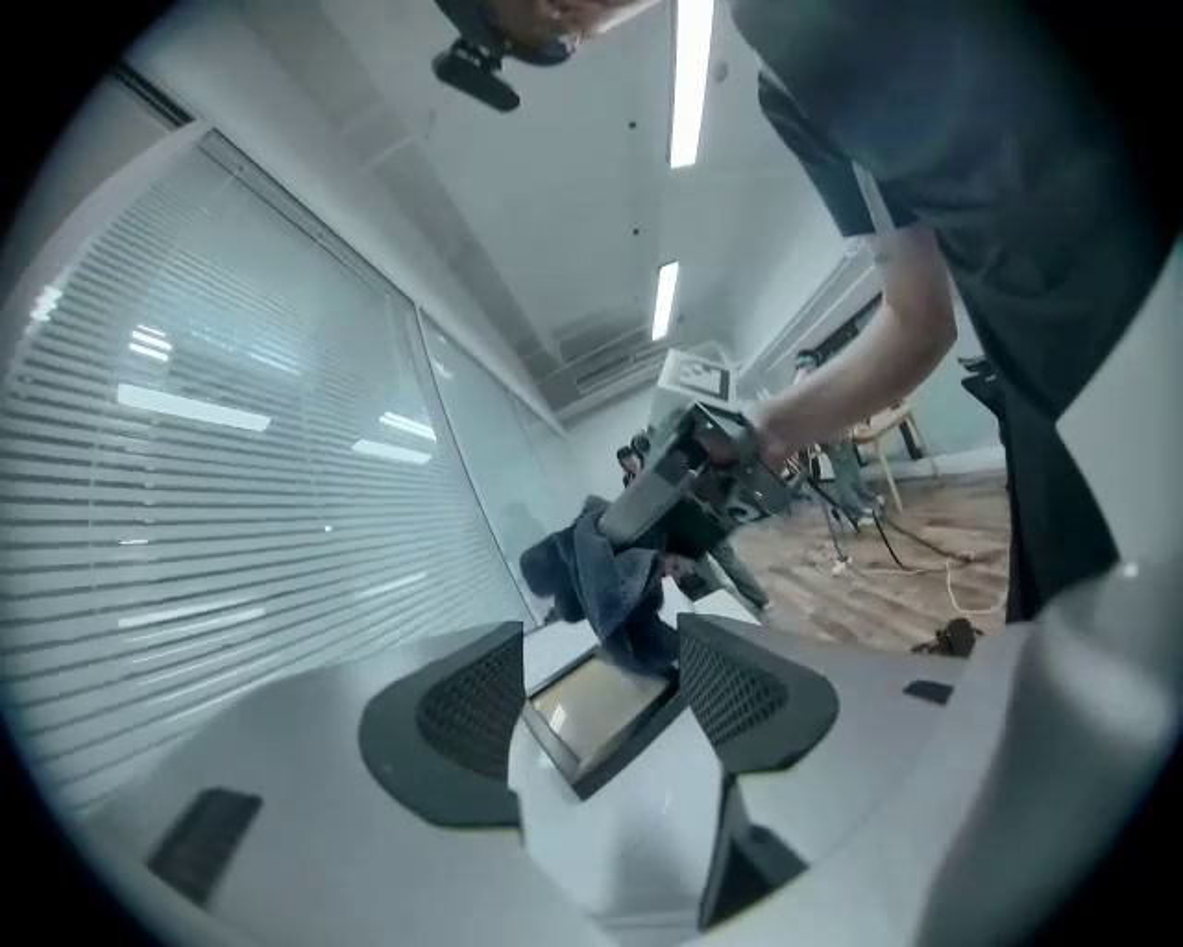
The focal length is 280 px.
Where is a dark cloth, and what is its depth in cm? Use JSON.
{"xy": [610, 587], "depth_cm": 17.5}
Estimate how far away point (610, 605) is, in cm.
17.1
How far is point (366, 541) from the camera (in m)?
0.456
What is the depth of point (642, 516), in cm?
18.6
